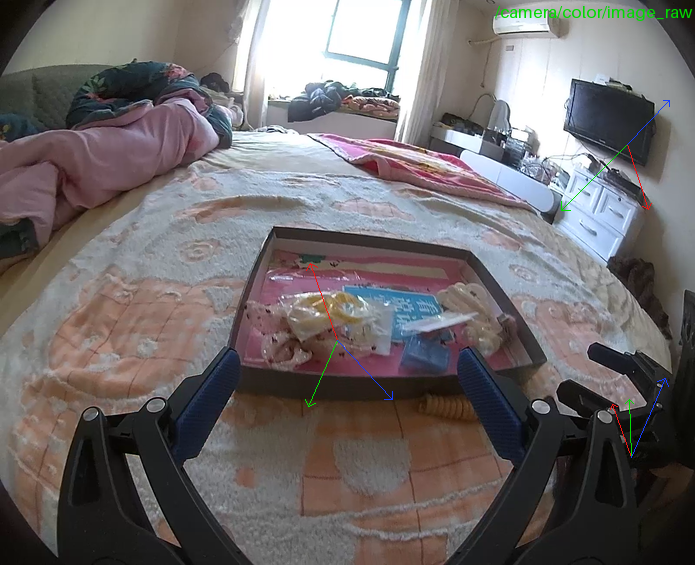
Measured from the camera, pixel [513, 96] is one hundred eighty-one centimetres away.
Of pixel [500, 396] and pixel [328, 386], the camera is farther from pixel [328, 386].
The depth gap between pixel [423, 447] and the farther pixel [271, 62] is one hundred sixty-six centimetres.
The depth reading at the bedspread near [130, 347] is nineteen centimetres.
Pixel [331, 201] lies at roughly fifty-five centimetres from the camera.
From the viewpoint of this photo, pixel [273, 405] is eighteen centimetres away.
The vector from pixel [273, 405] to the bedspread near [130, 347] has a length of sixteen centimetres.
